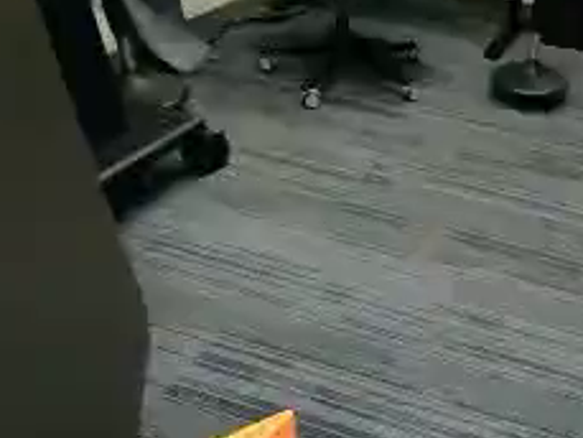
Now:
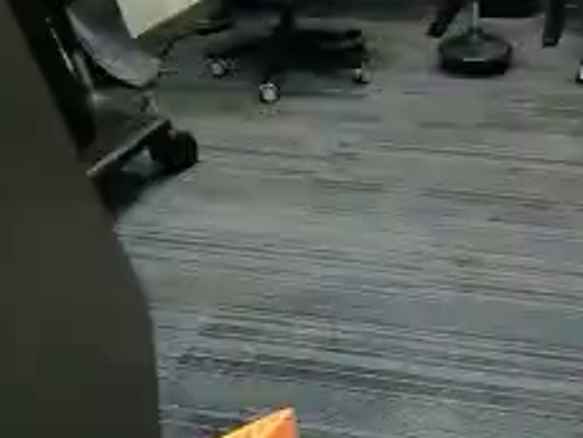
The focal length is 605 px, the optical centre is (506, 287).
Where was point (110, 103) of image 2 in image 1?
[151, 91]
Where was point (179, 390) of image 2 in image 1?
[162, 426]
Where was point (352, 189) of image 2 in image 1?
[378, 220]
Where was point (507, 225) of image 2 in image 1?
[532, 285]
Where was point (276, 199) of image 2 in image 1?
[298, 220]
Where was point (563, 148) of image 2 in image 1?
out of view
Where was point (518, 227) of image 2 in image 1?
[543, 290]
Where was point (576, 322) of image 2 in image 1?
out of view
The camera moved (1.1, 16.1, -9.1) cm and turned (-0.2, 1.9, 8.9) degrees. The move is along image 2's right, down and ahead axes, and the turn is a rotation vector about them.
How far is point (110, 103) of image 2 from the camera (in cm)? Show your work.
Match in image 1: (151, 91)
Lens distortion: small
Corrected for the turn = (151, 91) rotated by (0.2, -1.9, -8.9) degrees = (96, 145)
Shift in y = 145 - 103 = 42 px
Pixels from centre = 145 - 287 = -142 px
Depth = (focal length · move down - pixels from centre · move ahead) / shift = (605 · 16.1 - (-142) · (-9.1)) / 42 = (9740.5 - 1292.2) / 42 = 8448.3 / 42 = 201.1 cm
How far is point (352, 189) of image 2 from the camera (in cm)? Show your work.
Match in image 1: (378, 220)
Lens distortion: small
Corrected for the turn = (378, 220) rotated by (0.2, -1.9, -8.9) degrees = (348, 240)
Shift in y = 240 - 189 = 51 px
Pixels from centre = 240 - 287 = -47 px
Depth = (focal length · move down - pixels from centre · move ahead) / shift = (605 · 16.1 - (-47) · (-9.1)) / 51 = (9740.5 - 427.7) / 51 = 9312.8 / 51 = 182.6 cm
